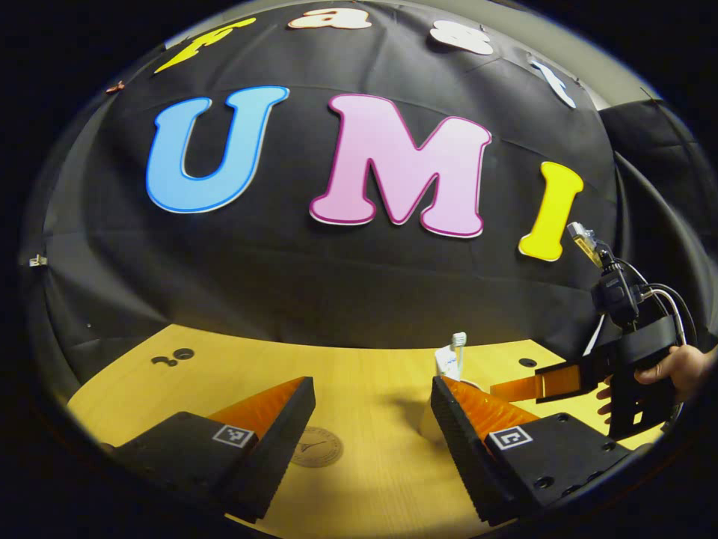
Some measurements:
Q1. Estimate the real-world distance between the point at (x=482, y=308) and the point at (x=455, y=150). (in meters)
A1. That's roughly 0.435 m.

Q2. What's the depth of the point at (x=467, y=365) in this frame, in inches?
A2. It's 18.0 in away.

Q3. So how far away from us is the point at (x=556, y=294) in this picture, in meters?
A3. 0.549 m from the camera.

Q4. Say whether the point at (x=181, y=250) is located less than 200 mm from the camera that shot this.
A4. No

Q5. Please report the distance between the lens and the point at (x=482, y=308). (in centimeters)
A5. About 54.3 cm from the camera.

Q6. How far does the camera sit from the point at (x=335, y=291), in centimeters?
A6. The point at (x=335, y=291) sits about 49.6 cm away.

